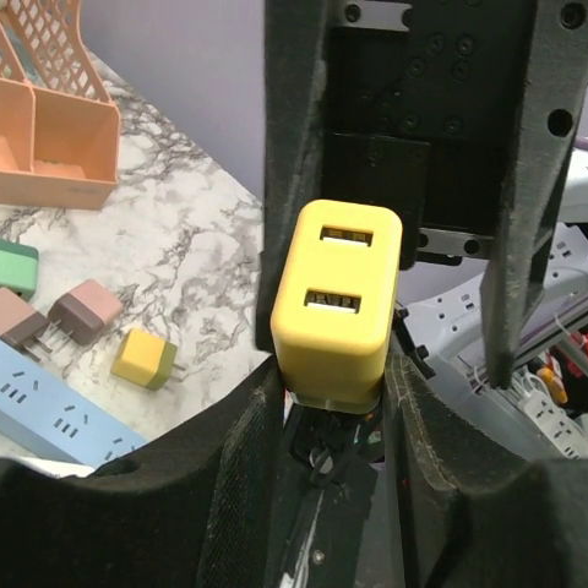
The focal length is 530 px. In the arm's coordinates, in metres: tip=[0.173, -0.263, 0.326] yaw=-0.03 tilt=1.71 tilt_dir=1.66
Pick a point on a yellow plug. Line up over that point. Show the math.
Yellow plug: pixel (335, 297)
Where the gripper would land: below the image
Offset right in the image ≈ -0.021 m
Offset up in the image ≈ -0.010 m (measured in the arm's xy plane; from this camera angle, the point appears above the landing spot)
Image right, in the arm's axes = (cos(yaw), sin(yaw)) = (cos(-0.03), sin(-0.03)) = (1.000, -0.030)
Image up, in the arm's axes = (-sin(yaw), cos(yaw)) = (0.030, 1.000)
Move = offset right × image right + offset up × image up = -0.021 × (1.000, -0.030) + (-0.010) × (0.030, 1.000) = (-0.021, -0.009) m
Goal = tip + move = (0.173, -0.263) + (-0.021, -0.009) = (0.152, -0.272) m
Length of the move = √((-0.021)² + (-0.009)²) = 0.023 m
Lined up before moving (within 0.02 m)? 0.023 ≥ 0.02, so no
